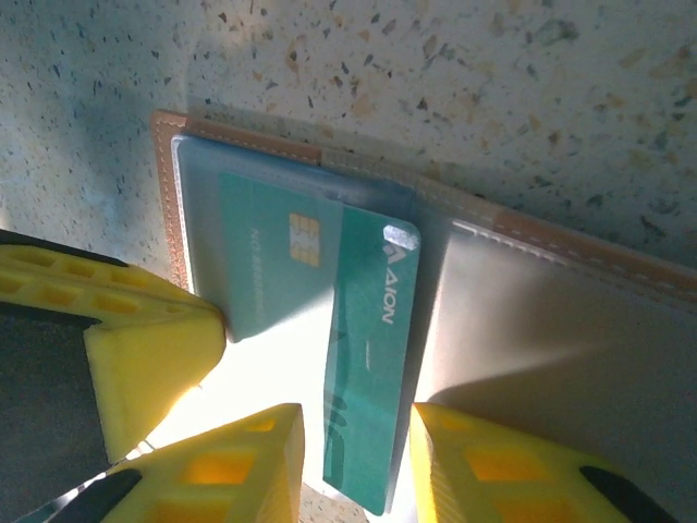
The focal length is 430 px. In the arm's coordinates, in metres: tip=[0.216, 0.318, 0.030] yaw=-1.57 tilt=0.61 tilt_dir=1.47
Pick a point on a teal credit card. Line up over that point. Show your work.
Teal credit card: at (376, 372)
Going straight down, the gripper lands at: (375, 403)
Offset right in the image ≈ 0.001 m
Offset up in the image ≈ 0.009 m
Image right, in the arm's axes = (cos(yaw), sin(yaw)) = (cos(-1.57), sin(-1.57)) = (0.001, -1.000)
Image up, in the arm's axes = (-sin(yaw), cos(yaw)) = (1.000, 0.001)
Move = offset right × image right + offset up × image up = 0.001 × (0.001, -1.000) + 0.009 × (1.000, 0.001) = (0.009, -0.001) m
New position = tip + move = (0.216, 0.318) + (0.009, -0.001) = (0.225, 0.317) m
Distance to move = √(0.009² + (-0.001)²) = 0.009 m
Lined up already (within 0.02 m)? 0.009 < 0.02, so yes
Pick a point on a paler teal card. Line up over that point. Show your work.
Paler teal card: at (273, 263)
Going straight down, the gripper lands at: (375, 403)
Offset right in the image ≈ -0.028 m
Offset up in the image ≈ 0.029 m
Image right, in the arm's axes = (cos(yaw), sin(yaw)) = (cos(-1.57), sin(-1.57)) = (0.001, -1.000)
Image up, in the arm's axes = (-sin(yaw), cos(yaw)) = (1.000, 0.001)
Move = offset right × image right + offset up × image up = -0.028 × (0.001, -1.000) + 0.029 × (1.000, 0.001) = (0.029, 0.028) m
New position = tip + move = (0.216, 0.318) + (0.029, 0.028) = (0.245, 0.346) m
Distance to move = √(0.029² + 0.028²) = 0.040 m
Lined up already (within 0.02 m)? 0.040 ≥ 0.02, so no
